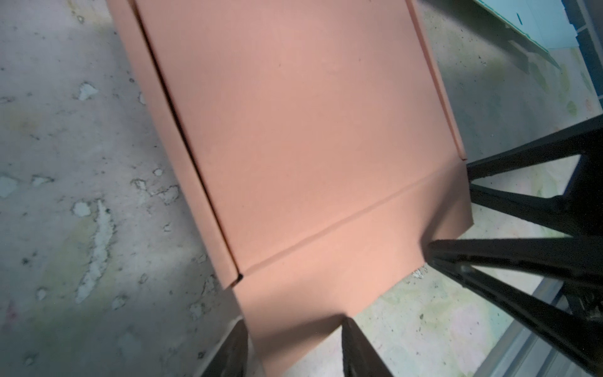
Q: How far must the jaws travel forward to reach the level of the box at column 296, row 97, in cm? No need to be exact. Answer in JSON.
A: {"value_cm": 4}
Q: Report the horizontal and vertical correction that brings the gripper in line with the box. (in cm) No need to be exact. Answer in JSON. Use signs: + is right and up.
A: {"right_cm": 0, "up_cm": 9}
